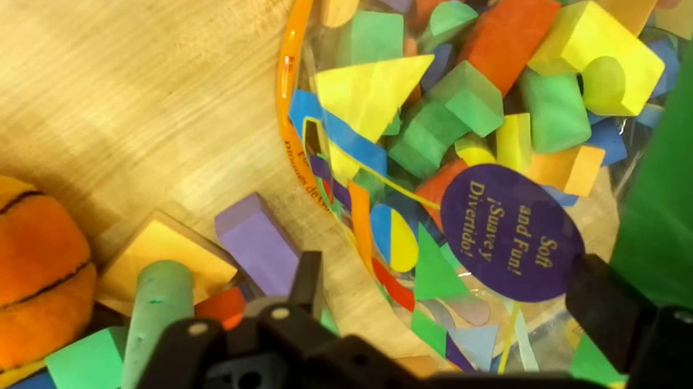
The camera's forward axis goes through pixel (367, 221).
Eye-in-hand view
Output the position of the teal foam cylinder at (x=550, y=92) relative to the camera: x, y, z in m, axes x forward, y right, z up. (0.307, 0.127, 0.088)
